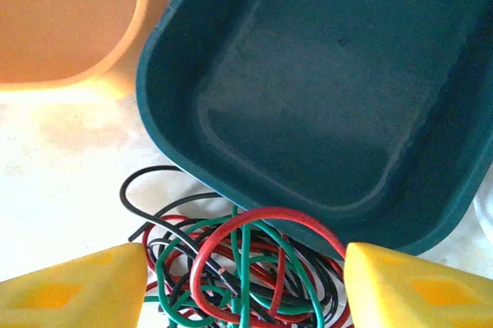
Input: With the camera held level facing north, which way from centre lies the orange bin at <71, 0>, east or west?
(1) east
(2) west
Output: 2
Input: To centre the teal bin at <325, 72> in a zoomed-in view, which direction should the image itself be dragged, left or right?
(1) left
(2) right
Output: 1
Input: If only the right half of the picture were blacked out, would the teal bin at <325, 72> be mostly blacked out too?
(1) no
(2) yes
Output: 2
